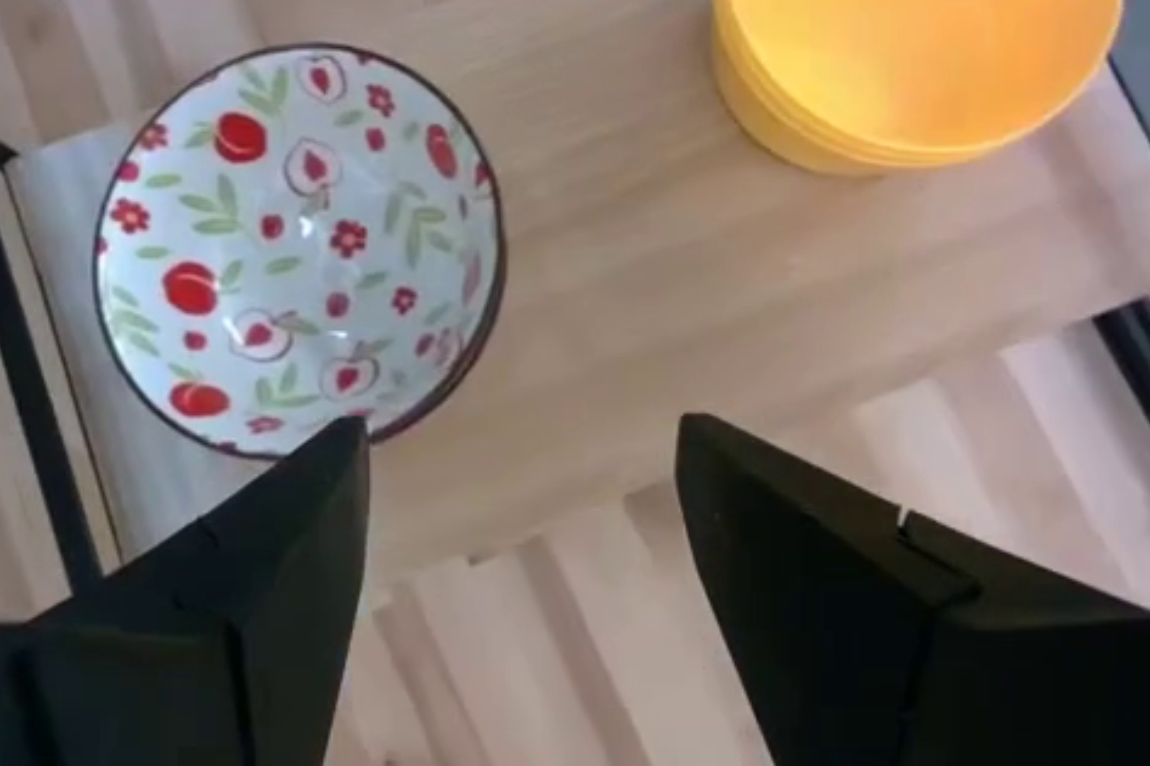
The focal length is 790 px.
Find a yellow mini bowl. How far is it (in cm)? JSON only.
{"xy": [925, 1], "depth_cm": 27.8}
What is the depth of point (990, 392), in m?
0.418
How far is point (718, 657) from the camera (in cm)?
40.4
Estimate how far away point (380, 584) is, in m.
0.278
